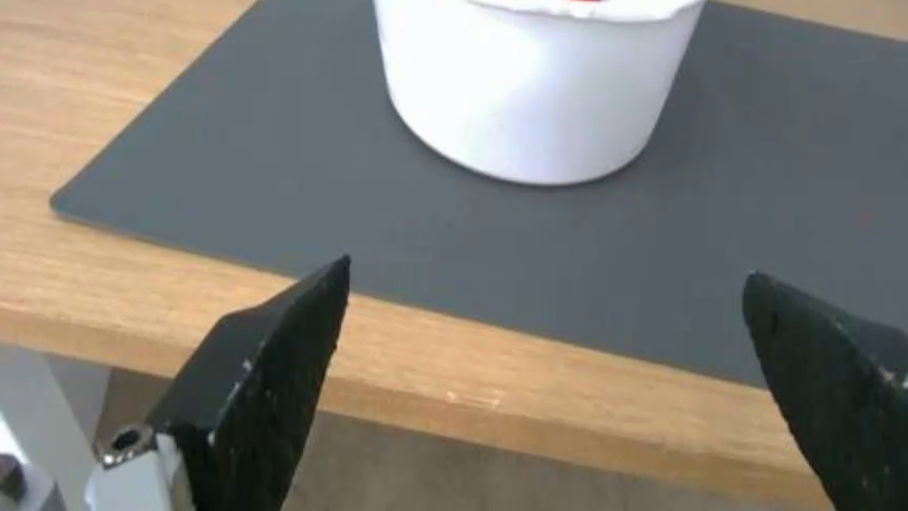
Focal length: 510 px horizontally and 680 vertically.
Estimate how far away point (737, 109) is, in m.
0.39
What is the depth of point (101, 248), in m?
0.24
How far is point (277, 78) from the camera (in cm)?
34.5
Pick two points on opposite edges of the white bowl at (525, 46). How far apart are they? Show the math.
Real span ≈ 17.8 cm
Edges: (380, 46), (686, 46)
Apparent span = 686 − 380 = 306 px
